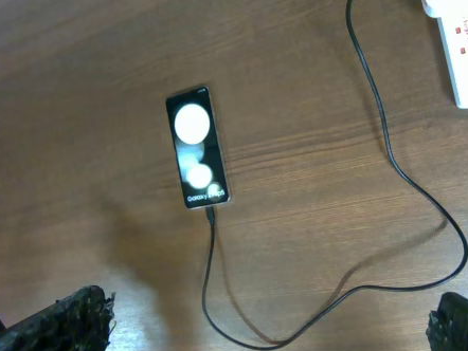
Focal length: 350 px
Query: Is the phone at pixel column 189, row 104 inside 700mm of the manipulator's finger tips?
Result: Yes.
